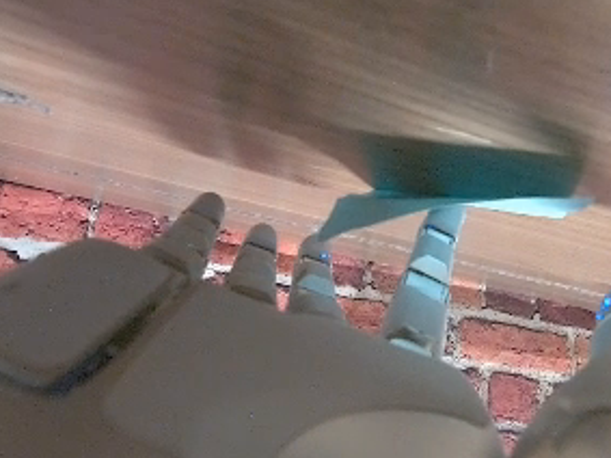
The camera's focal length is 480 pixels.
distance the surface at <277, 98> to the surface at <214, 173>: 5.3 inches
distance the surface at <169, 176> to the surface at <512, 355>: 23.5 inches
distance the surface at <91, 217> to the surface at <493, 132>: 25.1 inches
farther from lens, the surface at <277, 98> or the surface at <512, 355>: The surface at <512, 355>
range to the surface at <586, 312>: 28.7 inches
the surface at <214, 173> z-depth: 9.8 inches
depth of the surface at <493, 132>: 4.2 inches
